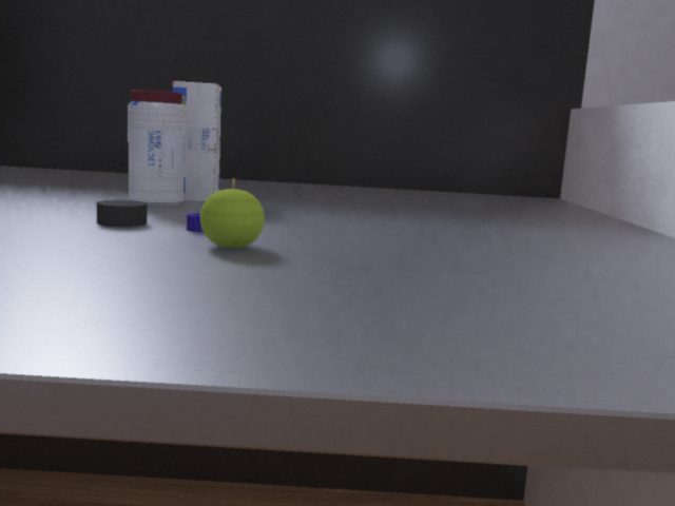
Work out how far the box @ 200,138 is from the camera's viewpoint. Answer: The depth is 947 mm.
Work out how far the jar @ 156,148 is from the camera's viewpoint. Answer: The depth is 868 mm.
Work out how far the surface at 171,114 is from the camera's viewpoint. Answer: The depth is 869 mm.
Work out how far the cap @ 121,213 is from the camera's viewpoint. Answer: The depth is 710 mm.
